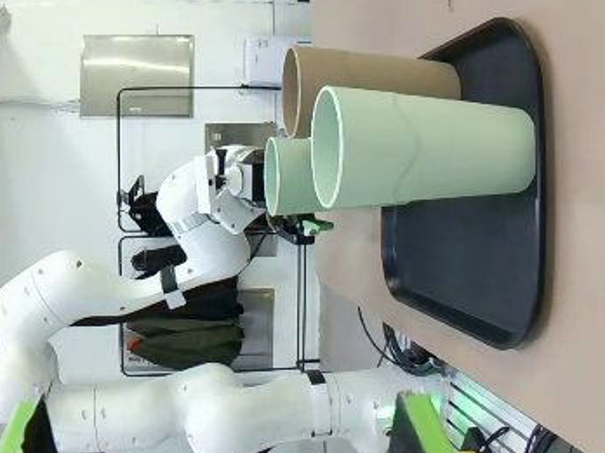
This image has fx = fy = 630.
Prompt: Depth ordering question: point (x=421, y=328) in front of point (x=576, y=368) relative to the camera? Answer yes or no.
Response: No

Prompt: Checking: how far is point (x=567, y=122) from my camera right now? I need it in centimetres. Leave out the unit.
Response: 41.4

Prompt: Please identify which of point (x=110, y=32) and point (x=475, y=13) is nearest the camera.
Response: point (x=475, y=13)

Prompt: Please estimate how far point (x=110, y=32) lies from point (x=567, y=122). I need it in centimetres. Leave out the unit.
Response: 438.9

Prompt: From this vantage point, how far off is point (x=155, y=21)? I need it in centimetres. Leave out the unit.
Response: 434.0

